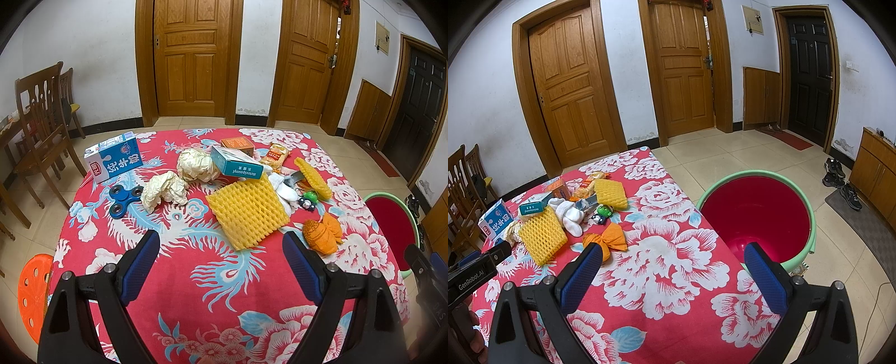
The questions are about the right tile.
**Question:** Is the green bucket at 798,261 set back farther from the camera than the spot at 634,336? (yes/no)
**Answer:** Yes.

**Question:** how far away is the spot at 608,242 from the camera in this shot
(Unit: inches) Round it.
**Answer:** 9 in.

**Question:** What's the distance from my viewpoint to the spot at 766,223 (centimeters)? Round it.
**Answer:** 41 cm.

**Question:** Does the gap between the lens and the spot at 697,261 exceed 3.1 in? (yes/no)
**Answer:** Yes.

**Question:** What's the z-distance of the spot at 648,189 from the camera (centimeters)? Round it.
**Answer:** 33 cm.

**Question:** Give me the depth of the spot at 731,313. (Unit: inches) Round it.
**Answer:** 5 in.

